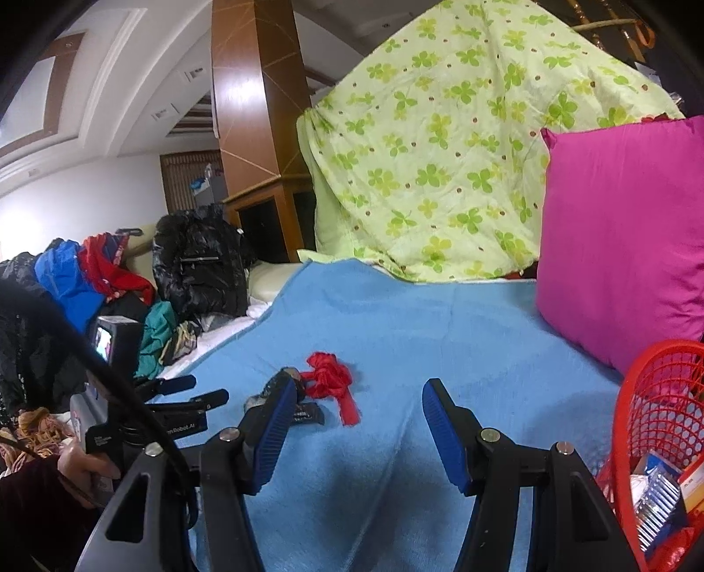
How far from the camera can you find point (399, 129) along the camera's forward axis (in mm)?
899

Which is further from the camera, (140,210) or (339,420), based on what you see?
(140,210)

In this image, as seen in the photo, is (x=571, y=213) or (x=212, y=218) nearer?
(x=571, y=213)

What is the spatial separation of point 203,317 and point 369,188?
78.5cm

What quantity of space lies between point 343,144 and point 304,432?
1118 millimetres

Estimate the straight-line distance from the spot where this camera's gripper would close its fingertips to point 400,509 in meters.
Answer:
0.168

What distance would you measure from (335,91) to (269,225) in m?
0.728

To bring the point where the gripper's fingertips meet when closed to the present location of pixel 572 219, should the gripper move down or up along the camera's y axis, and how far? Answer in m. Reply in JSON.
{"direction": "up", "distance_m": 0.173}

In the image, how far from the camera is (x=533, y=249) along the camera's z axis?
2.360 feet

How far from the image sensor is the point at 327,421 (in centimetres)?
33.3

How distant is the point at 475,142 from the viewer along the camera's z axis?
785 mm

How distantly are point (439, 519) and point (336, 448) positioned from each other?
0.485 ft

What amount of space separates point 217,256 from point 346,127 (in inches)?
30.49

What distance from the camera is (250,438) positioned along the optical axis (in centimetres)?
7.6

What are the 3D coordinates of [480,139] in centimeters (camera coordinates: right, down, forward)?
(45.6, -62.8, 77.0)

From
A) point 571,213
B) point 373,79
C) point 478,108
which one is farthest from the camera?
point 373,79

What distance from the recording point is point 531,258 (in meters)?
0.717

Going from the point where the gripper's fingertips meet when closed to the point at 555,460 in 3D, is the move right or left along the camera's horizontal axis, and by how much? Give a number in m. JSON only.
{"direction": "right", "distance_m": 0.061}

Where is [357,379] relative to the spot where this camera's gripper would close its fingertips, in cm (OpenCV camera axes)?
(0.0, 7.0, 27.8)

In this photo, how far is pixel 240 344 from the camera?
619mm

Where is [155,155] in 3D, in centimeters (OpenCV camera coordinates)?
(-347.8, -266.8, 311.7)

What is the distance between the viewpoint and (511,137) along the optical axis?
1.976 ft

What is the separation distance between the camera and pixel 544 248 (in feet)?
1.266

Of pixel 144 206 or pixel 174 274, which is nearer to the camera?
pixel 174 274

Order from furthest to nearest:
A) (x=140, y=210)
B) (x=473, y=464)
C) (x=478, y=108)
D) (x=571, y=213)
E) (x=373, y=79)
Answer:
(x=140, y=210) → (x=373, y=79) → (x=478, y=108) → (x=571, y=213) → (x=473, y=464)

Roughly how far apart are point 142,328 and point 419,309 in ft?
1.735

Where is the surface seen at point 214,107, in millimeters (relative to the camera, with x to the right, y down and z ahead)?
(-761, -1085, 989)
